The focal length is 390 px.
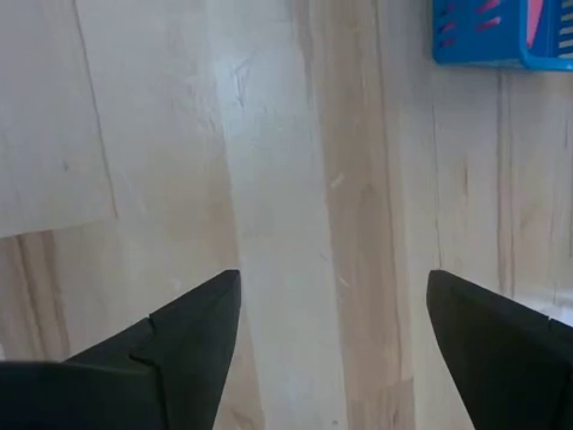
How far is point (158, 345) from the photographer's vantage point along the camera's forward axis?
6.4cm

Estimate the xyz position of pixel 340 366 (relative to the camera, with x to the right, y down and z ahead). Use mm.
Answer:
(27, 75, 192)

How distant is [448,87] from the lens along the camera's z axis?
19.7 cm

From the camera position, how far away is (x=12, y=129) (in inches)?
5.10

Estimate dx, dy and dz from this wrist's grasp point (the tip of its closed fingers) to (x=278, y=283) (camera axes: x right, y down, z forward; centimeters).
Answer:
(-1.8, 1.1, 6.5)

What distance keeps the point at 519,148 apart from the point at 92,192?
22.5cm

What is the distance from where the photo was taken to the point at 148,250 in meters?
0.15

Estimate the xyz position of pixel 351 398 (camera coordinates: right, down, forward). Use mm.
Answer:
(34, 94, 197)

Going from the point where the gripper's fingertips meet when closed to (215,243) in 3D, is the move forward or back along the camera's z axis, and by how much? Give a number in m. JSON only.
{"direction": "forward", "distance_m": 0.051}

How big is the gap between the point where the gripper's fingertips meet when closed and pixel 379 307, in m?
0.10

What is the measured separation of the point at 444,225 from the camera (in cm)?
20.7

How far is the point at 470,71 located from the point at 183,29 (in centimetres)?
14.8

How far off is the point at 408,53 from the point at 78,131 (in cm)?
14.9

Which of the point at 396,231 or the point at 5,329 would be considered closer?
the point at 5,329

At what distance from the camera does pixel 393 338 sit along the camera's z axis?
0.665 feet

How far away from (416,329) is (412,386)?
33 mm

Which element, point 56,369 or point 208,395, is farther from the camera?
point 208,395

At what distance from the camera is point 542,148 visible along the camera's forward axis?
0.757 feet

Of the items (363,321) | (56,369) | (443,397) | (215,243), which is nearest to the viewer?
(56,369)

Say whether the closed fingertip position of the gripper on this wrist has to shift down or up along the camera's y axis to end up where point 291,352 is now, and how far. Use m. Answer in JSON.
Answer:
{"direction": "down", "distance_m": 0.045}

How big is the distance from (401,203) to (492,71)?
0.09 metres

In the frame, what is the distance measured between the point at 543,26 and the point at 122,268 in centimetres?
25.2

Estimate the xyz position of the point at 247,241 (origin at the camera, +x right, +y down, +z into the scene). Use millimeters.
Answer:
(-16, 11, 165)

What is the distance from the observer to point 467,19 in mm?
167

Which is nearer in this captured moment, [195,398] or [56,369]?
[56,369]

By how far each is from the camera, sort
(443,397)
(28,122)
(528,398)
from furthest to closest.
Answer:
(443,397) > (28,122) > (528,398)

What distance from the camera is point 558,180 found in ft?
0.79
